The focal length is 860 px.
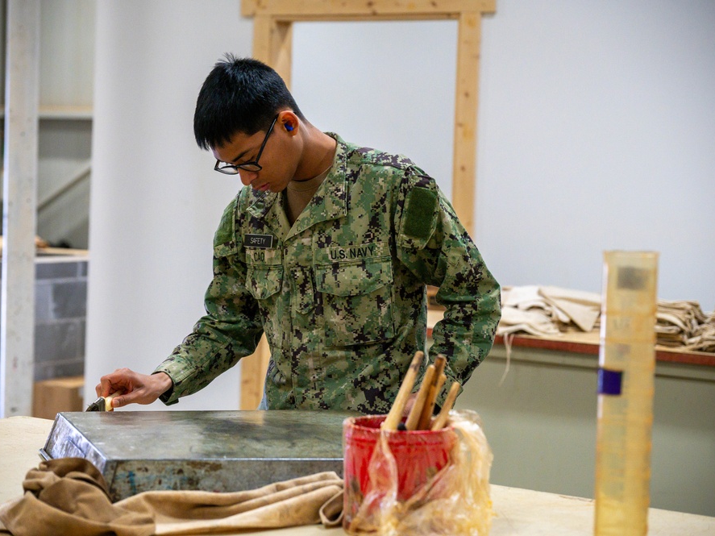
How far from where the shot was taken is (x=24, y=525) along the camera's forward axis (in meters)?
1.22

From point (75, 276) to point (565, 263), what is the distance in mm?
3342

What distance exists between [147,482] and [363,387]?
671 mm

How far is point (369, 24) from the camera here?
21.6 feet

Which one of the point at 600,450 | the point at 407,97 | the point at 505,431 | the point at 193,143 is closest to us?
the point at 600,450

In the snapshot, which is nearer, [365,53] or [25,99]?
[25,99]

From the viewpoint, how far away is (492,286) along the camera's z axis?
1882mm

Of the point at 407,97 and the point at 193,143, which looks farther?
the point at 407,97

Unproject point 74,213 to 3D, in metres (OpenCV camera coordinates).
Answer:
(-2.73, -0.53, 8.23)

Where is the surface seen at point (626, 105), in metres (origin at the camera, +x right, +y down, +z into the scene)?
(1.28, -0.77, 4.13)

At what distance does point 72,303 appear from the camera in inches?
229

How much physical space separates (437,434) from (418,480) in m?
0.07

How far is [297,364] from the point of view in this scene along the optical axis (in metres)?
1.95

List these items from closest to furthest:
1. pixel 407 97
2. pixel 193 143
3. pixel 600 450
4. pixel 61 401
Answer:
1. pixel 600 450
2. pixel 193 143
3. pixel 61 401
4. pixel 407 97

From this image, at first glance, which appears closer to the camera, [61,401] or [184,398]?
[184,398]

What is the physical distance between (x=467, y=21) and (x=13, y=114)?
93.0 inches

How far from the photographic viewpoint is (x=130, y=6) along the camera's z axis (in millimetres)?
4126

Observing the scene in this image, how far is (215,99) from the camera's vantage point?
1.81 m

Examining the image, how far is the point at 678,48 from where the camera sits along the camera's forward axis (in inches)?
161

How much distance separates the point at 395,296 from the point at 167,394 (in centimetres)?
55

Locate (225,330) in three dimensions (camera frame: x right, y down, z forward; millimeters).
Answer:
(-313, 147, 2032)

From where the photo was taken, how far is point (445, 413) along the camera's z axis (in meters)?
1.27

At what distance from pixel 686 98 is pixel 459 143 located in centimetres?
113
